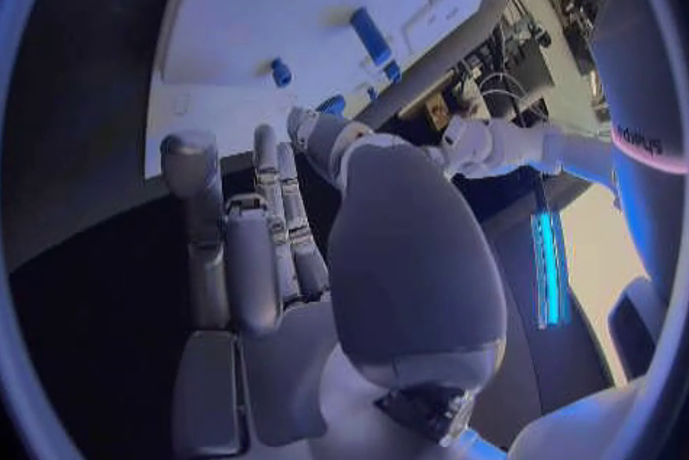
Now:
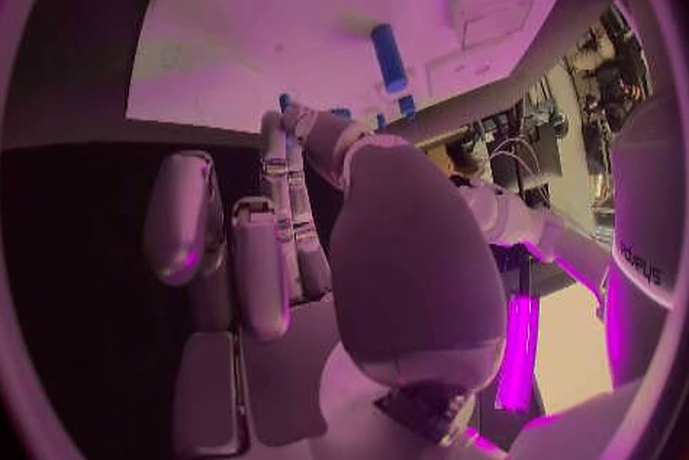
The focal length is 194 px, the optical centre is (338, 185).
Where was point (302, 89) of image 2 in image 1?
[300, 90]
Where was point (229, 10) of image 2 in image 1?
[229, 42]
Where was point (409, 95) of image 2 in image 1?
[393, 60]
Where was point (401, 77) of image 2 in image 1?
[384, 48]
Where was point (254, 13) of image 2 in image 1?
[251, 37]
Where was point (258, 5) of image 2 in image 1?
[253, 29]
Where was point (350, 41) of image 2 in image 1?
[333, 32]
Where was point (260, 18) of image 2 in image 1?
[256, 39]
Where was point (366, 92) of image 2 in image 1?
[355, 72]
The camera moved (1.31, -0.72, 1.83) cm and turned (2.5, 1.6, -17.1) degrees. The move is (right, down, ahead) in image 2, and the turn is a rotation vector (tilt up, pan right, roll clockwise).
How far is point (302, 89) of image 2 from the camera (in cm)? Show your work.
In image 1: (300, 90)
Lens distortion: too large to triangulate
Depth ≈ 18.5 cm
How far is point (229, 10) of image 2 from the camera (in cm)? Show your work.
In image 1: (229, 42)
Lens distortion: too large to triangulate
Depth ≈ 8.1 cm
